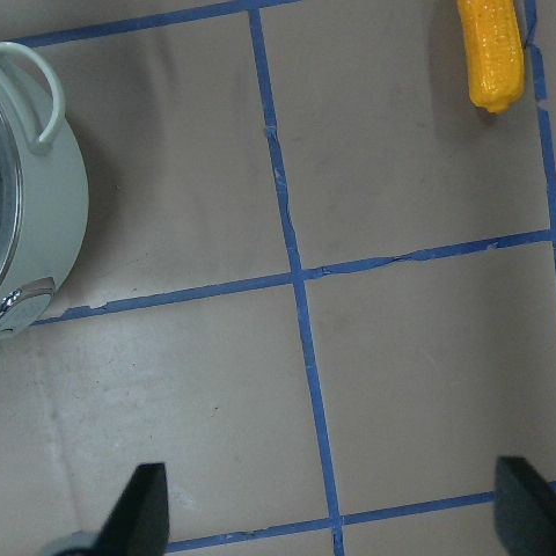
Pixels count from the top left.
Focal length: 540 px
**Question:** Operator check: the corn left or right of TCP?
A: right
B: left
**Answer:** A

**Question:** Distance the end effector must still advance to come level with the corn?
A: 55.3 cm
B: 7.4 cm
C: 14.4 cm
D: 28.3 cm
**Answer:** D

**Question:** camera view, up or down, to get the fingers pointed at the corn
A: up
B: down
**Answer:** A

